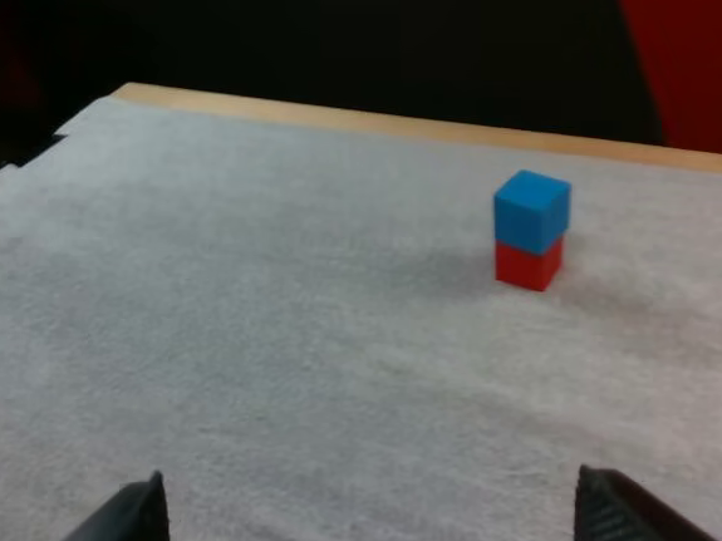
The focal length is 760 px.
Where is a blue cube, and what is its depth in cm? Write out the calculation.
Position in the image: (530, 206)
Edges: (495, 202), (568, 223)
Size in the image = √((568 - 495)² + (223 - 202)²) = 76 px
Real size ≈ 5.8 cm
Distance from the camera = focal length · real size / size in the image = 760 · 5.8 / 76 = 58.0 cm
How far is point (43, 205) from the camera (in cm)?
79.1
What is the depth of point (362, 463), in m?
0.491
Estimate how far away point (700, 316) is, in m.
0.537
